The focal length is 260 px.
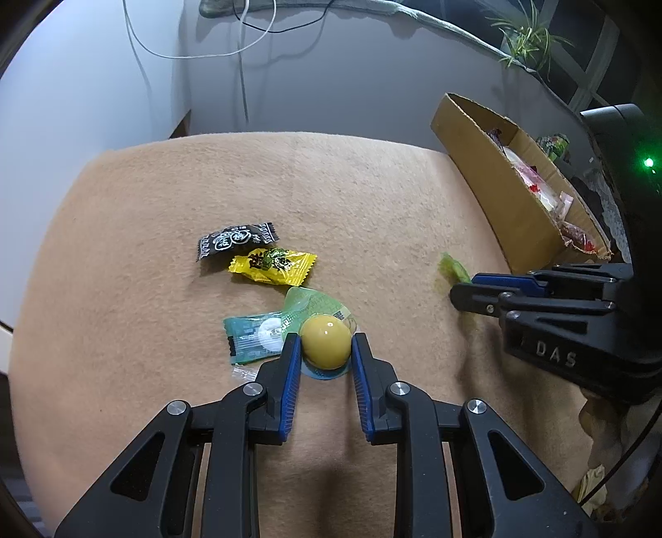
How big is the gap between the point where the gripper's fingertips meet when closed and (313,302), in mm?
21

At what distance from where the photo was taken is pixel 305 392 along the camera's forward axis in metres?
0.115

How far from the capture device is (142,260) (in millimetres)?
134

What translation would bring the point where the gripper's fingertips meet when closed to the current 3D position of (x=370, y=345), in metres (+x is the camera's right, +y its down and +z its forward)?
(0.025, 0.004, 0.001)

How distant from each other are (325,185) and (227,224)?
0.081 meters

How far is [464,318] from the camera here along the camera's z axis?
14.9cm

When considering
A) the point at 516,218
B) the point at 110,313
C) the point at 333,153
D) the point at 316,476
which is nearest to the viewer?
the point at 316,476

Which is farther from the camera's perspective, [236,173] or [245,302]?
[236,173]

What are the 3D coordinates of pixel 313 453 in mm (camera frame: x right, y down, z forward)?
(-6, 87, 100)

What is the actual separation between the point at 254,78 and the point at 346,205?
0.523 meters

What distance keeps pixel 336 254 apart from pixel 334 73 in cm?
54.9

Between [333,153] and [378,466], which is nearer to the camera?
[378,466]

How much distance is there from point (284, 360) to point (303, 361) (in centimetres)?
2.8

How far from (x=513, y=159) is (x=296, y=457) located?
13.75 inches

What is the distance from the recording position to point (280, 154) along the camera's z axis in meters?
0.201

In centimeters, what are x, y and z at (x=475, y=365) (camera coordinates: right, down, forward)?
(9.7, 5.8, 13.4)

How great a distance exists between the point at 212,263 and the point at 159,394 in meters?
0.083

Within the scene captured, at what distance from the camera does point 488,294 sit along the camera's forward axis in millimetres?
132

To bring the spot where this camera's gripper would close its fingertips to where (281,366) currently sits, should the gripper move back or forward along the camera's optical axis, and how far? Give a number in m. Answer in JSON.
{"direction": "back", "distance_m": 0.039}

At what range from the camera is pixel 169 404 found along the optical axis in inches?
2.47

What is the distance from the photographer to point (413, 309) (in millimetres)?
147

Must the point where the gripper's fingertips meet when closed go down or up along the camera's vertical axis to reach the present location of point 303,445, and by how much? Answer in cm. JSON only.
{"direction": "down", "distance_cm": 4.8}

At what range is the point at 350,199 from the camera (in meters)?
0.185

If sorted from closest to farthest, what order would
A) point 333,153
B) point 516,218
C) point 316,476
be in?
1. point 316,476
2. point 516,218
3. point 333,153

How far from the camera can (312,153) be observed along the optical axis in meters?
0.207

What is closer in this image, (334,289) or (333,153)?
(334,289)

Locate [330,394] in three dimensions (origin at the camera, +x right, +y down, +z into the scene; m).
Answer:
(0.003, 0.060, 0.116)
